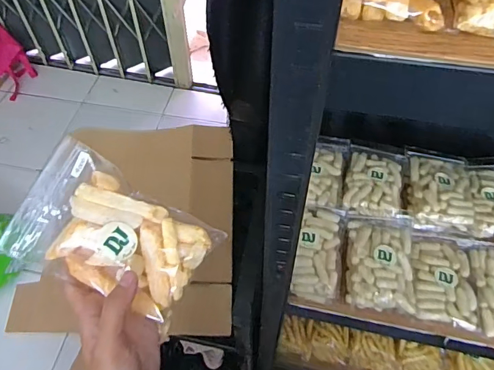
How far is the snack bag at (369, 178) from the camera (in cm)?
65.9
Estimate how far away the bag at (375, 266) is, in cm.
57.7
